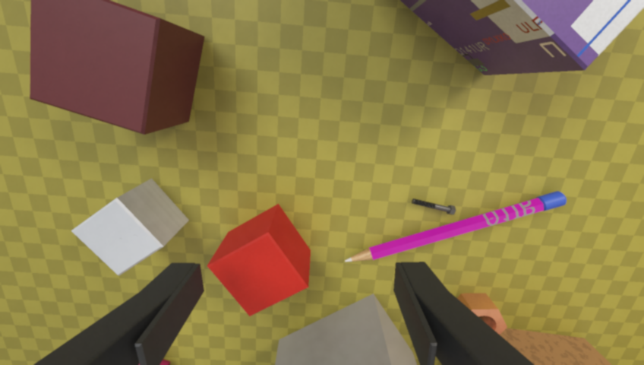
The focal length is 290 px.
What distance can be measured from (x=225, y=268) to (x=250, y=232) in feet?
0.063

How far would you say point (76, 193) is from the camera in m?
0.154

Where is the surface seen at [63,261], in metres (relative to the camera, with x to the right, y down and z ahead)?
(-0.149, 0.045, 0.167)

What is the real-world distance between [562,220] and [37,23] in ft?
0.802

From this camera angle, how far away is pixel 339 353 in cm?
15.1

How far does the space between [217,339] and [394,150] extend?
16.1 cm

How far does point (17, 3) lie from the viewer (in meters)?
0.126

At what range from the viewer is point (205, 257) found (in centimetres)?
16.7

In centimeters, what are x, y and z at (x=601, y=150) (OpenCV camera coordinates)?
(14.2, -1.6, 14.8)

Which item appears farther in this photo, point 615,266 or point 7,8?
point 615,266

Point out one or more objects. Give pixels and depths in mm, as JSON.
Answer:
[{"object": "block", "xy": [113, 63], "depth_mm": 97}, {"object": "pencil", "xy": [462, 226], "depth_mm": 153}, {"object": "cube", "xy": [263, 261], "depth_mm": 129}, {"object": "bolt", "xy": [435, 206], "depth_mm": 153}]

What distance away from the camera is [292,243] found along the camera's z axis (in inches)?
5.65

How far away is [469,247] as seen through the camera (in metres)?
0.165

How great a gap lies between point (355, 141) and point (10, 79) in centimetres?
16.5

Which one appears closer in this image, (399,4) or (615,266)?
(399,4)

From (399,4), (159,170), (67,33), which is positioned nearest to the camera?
(67,33)

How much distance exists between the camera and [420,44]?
13.1 cm

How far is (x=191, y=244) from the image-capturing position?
0.539 ft
